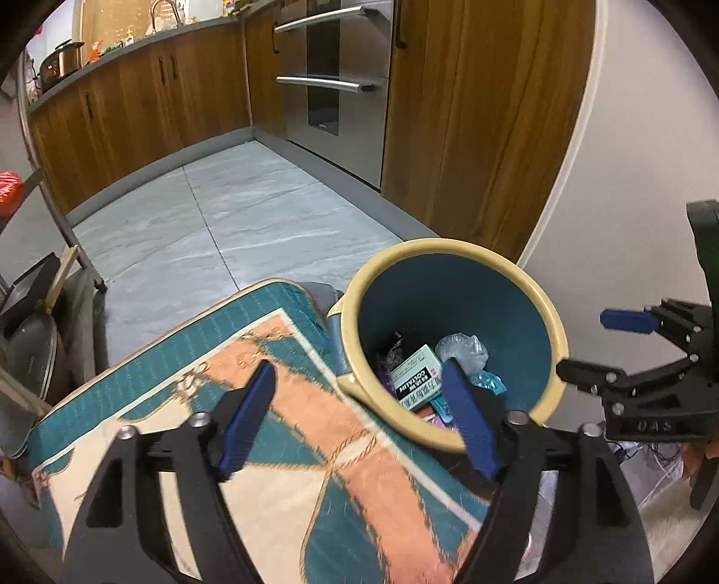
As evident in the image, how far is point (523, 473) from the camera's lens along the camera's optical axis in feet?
0.155

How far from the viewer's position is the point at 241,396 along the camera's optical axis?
84 millimetres

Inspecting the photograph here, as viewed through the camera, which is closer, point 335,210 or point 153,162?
point 335,210

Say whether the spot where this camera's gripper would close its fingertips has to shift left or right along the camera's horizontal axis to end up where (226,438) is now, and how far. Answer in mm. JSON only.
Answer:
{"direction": "left", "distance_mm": 37}

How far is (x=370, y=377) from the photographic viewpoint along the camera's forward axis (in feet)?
0.724

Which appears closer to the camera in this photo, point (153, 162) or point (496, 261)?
point (496, 261)

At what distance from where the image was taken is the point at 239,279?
647 millimetres

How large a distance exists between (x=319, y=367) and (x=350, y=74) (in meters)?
0.708

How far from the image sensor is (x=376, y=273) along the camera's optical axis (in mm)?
310

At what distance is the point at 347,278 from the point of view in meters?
0.659

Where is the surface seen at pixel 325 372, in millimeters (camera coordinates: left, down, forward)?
(29, 72, 252)

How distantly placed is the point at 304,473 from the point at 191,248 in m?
0.751

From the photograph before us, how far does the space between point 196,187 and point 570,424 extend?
4.735 feet

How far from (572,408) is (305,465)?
0.459 meters

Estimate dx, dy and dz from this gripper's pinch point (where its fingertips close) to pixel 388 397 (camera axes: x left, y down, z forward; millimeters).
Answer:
(-26, 47, 80)

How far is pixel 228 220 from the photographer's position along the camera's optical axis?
2.659 ft

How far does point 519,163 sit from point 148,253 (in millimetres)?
1013

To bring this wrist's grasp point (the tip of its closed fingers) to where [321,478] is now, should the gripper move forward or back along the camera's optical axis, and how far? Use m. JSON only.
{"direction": "forward", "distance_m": 0.061}

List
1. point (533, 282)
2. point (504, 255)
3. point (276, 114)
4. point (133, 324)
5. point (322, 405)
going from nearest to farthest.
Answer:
point (322, 405)
point (533, 282)
point (504, 255)
point (133, 324)
point (276, 114)

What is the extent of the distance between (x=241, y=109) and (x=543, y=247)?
1.539m

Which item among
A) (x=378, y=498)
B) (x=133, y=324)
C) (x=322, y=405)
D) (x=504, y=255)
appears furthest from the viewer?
(x=133, y=324)

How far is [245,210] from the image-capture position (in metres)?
0.849

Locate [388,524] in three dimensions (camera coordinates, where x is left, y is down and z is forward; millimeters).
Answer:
(-26, 185, 165)

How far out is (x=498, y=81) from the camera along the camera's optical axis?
12.06 inches

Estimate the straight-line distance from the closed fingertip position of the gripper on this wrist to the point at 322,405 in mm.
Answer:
124

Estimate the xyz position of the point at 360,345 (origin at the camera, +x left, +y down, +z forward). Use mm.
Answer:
(-4, 44, 241)
